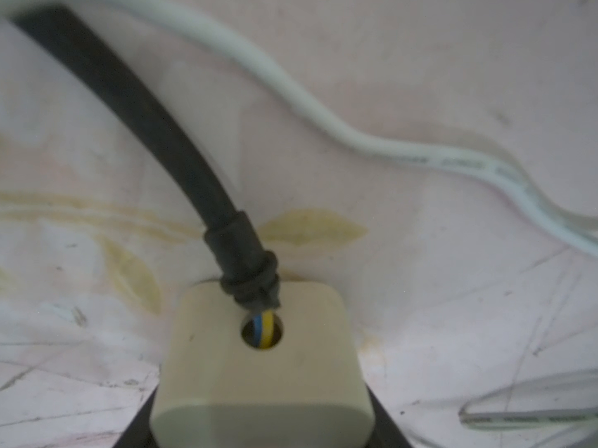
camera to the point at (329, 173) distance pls 6.2 centimeters
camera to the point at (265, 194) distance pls 6.1 centimeters
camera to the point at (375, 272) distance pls 8.2 centimeters
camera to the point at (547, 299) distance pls 9.9 centimeters
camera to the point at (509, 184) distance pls 6.8 centimeters
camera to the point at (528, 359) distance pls 11.9 centimeters
